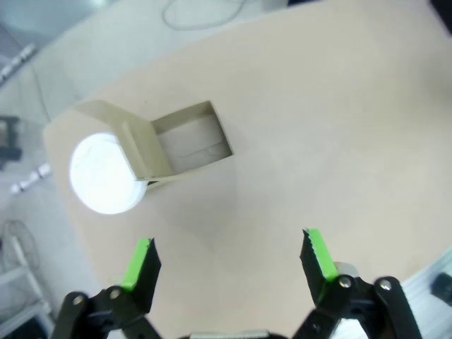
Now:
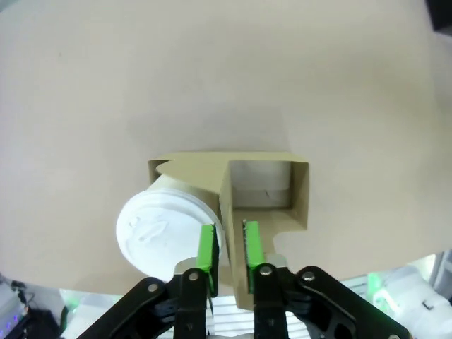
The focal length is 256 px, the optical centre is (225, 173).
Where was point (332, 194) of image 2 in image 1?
[443, 176]
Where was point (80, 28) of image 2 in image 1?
[220, 103]
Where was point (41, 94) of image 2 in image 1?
[197, 178]
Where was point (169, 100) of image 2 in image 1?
[334, 149]
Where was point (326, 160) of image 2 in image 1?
[434, 154]
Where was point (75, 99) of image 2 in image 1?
[245, 172]
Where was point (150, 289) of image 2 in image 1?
on the gripper
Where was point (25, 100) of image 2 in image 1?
[174, 189]
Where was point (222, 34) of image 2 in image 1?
[350, 86]
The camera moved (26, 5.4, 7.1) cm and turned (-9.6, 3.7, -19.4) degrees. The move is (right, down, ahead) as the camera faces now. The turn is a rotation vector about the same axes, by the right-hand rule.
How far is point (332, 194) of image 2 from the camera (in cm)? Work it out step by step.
Same point in image 1: (443, 176)
Lens distortion: too large to triangulate
Depth ≈ 37.5 cm
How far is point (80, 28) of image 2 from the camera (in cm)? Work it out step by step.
Same point in image 1: (220, 103)
Lens distortion: too large to triangulate
Depth ≈ 33.2 cm
